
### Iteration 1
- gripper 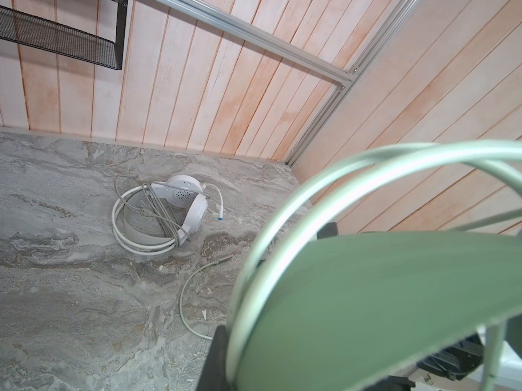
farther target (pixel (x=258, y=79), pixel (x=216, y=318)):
pixel (x=258, y=79)

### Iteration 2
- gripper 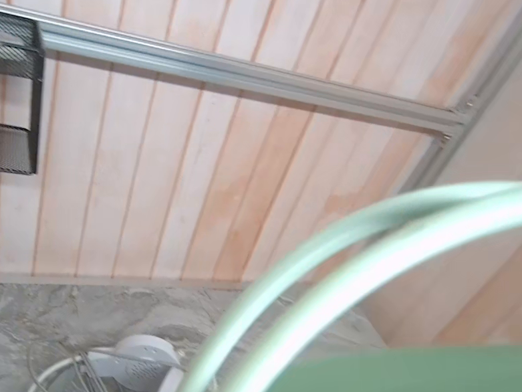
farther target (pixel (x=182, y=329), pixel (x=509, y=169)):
pixel (x=509, y=169)
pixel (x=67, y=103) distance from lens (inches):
24.6
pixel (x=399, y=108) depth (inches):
33.0
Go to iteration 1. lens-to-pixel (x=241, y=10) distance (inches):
24.2
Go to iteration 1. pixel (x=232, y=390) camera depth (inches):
2.5
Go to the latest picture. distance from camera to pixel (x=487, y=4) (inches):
33.6
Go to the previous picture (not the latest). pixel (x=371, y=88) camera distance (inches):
34.4
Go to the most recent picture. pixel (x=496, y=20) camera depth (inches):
34.6
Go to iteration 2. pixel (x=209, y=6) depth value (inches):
26.0
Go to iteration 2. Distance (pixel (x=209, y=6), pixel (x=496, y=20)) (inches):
19.1
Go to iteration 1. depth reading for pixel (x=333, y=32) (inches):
30.4
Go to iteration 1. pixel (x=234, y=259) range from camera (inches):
24.8
